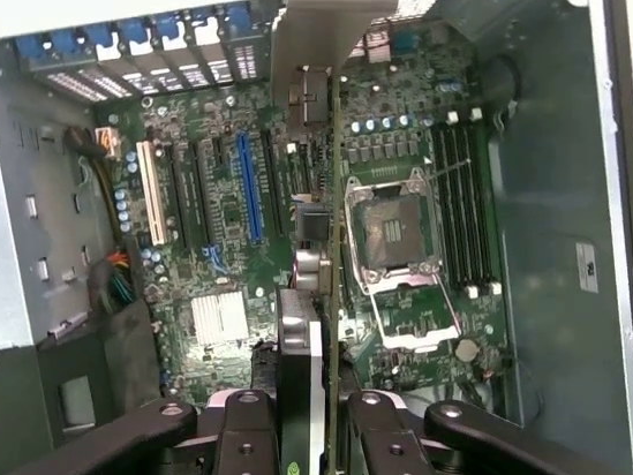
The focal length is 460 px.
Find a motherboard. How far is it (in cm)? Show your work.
Position in the image: (213, 176)
Endpoints: (131, 259), (490, 196)
Apparent span = √((490 − 131)² + (259 − 196)²) = 364 px
Physical span ≈ 31.0 cm
Depth = focal length × physical span / apparent span = 460 × 31.0 / 364 = 39.2 cm
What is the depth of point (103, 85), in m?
0.330
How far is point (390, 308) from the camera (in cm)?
39.5
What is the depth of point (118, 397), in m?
0.289
